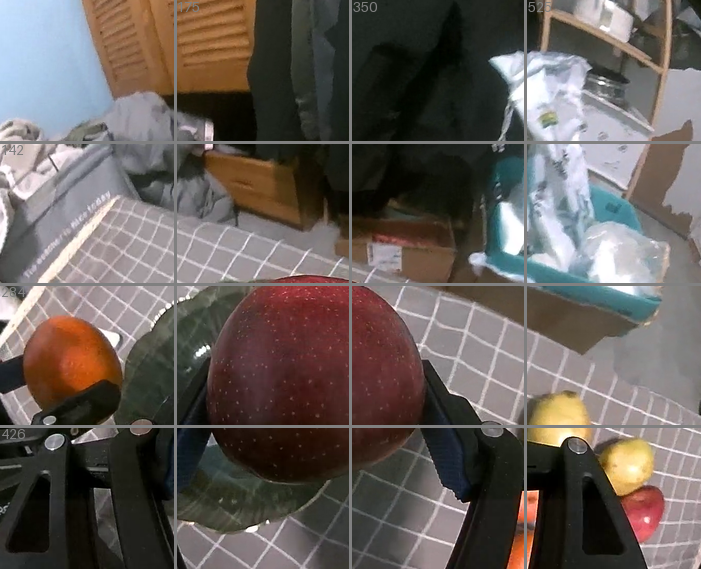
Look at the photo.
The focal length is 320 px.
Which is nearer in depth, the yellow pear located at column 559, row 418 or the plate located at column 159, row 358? The yellow pear.
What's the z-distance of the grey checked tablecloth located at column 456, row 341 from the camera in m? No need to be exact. Approx. 0.30 metres.
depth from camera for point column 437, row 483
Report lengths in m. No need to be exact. Approx. 0.23 metres.
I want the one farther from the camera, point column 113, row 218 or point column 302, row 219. Point column 302, row 219.
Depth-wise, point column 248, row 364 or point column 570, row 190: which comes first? Point column 248, row 364.
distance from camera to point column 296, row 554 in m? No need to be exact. Approx. 0.18 metres.
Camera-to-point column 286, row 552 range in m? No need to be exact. Approx. 0.19 metres.
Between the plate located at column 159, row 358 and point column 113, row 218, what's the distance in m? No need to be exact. Approx. 0.31 metres.
